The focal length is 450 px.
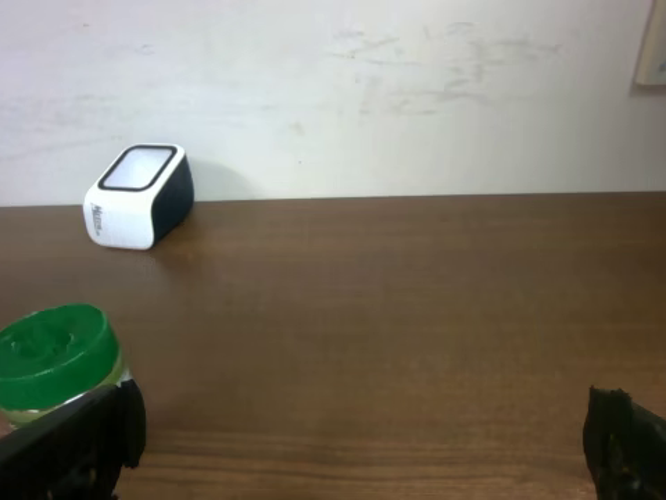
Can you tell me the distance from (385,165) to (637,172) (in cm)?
34.6

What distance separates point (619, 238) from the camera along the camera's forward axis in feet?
1.62

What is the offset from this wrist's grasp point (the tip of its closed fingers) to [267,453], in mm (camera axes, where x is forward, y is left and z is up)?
(188, 45, -93)

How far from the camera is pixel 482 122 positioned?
57.5 cm

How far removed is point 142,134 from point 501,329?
51.2cm

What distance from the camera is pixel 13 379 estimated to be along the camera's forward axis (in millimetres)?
236

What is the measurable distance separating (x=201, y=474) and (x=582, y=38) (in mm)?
592

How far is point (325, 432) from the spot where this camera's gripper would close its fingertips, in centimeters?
21.6

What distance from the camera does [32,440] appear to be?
0.230ft

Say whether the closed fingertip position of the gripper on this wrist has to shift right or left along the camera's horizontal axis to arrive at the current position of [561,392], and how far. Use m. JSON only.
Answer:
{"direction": "right", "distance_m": 0.157}

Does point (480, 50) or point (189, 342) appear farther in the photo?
point (480, 50)

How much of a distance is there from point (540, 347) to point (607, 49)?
15.67 inches

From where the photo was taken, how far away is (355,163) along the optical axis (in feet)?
2.01

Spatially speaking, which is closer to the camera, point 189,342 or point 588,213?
point 189,342

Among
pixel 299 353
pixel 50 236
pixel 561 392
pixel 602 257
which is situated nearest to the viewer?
pixel 561 392

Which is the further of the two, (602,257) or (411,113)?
(411,113)

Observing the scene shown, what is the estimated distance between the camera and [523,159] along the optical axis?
59.4cm

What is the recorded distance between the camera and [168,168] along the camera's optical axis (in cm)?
54.0

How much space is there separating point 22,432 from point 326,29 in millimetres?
545

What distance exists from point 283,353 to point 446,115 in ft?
1.24

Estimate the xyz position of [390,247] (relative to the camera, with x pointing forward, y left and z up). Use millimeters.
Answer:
(503, -65, 2)

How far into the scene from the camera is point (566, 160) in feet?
1.94

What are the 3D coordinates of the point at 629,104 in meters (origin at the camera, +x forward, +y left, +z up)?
(0.552, -0.377, 0.184)

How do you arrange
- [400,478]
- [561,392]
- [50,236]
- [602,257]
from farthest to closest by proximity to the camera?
1. [50,236]
2. [602,257]
3. [561,392]
4. [400,478]

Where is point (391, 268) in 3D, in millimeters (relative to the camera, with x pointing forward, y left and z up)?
(464, -62, -19)

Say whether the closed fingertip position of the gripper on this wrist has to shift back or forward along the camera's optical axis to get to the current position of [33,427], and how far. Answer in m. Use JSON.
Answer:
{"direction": "back", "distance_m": 0.020}

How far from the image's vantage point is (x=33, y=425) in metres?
0.07
